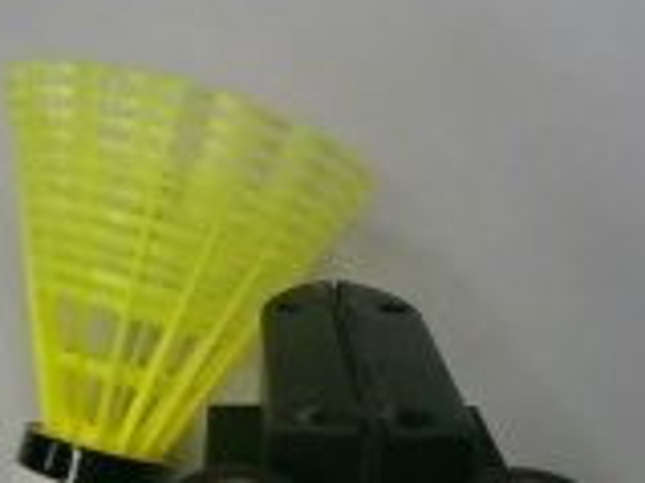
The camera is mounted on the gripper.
Please estimate how far the spot at pixel (614, 278) lies from the spot at pixel (103, 123). Measure in centimetres. Answer: 9.9
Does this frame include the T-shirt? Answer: No.
Say how far the spot at pixel (529, 75) is from the shuttlecock near (168, 290). Measure in centimetres. Answer: 9.7
